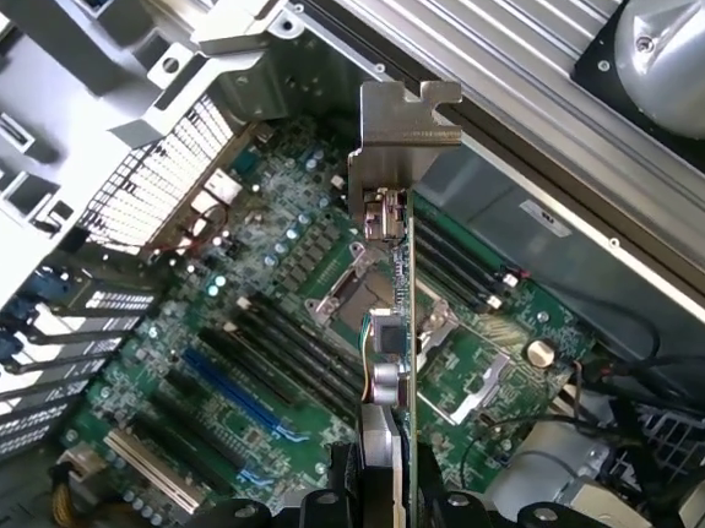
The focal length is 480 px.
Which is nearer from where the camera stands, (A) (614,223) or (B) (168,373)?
(A) (614,223)

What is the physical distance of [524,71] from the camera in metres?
0.415

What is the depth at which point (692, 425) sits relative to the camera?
321 mm

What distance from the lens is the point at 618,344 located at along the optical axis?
360mm

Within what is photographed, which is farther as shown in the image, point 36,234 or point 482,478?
point 482,478

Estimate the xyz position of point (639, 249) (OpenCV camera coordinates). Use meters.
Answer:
(0.133, -0.007, 0.225)

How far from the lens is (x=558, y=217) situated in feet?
0.833

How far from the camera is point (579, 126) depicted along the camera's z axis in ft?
1.342

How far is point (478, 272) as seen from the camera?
372 mm

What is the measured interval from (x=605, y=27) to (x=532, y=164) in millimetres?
270

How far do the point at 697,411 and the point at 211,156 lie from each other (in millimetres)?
387

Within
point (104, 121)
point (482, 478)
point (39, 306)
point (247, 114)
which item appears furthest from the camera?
point (104, 121)

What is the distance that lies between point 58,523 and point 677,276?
38.8 cm

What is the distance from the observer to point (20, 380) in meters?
0.273

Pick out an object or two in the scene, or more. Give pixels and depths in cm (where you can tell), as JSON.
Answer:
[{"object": "silver bracket", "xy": [400, 120]}, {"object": "slot covers", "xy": [104, 300], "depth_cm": 29.3}]

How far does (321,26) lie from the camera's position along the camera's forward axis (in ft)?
0.776

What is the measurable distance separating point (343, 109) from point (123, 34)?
0.217 m

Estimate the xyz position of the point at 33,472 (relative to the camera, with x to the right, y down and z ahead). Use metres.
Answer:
(-0.225, 0.147, 0.328)
